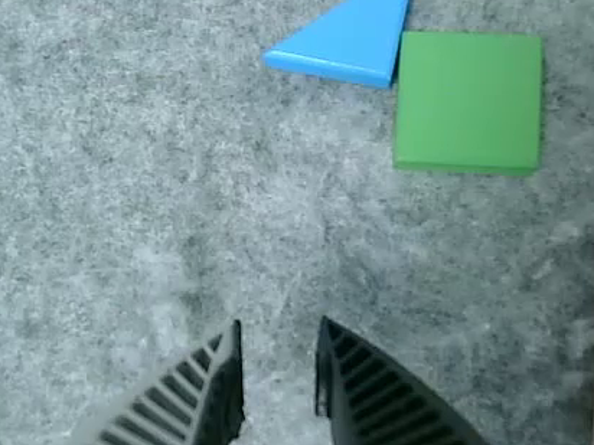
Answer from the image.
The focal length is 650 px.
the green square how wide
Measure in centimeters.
3.0
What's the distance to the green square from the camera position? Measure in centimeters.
14.3
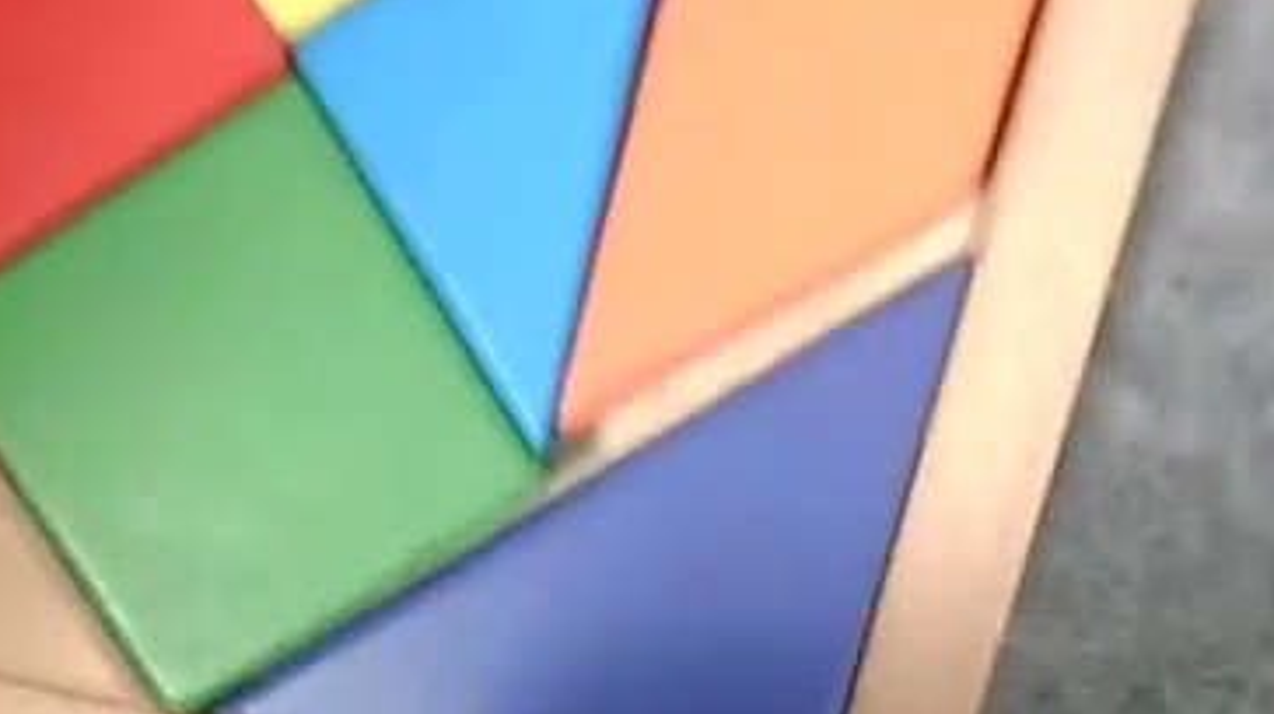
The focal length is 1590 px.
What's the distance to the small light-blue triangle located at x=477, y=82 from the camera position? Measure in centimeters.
12.3
